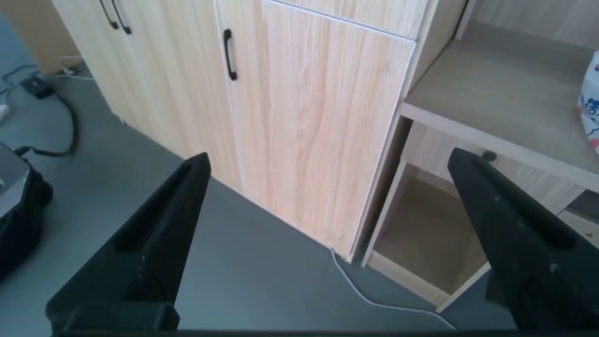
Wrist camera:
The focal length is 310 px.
**Question:** I'd like to know the distance between the cabinet doors at <309, 103> and point <77, 156>. Reply in plain English.
**Answer:** Around 45.6 in, point to point.

**Question:** I'm checking: the cabinet doors at <309, 103> further than 10 in from the camera? Return a boolean.
**Answer:** true

**Question:** How far away from the viewer does point <77, 156> sit? Reply in plain English.
**Answer:** The depth is 51.2 in.

**Question:** What's the camera-distance offset of point <252, 308> beyond point <310, 159>? Reply in plain English.
**Answer:** Point <252, 308> is farther by 6.5 in.

**Question:** Looking at this photo, what's the depth of point <518, 87>? Reply in plain English.
**Answer:** Around 23.0 in.

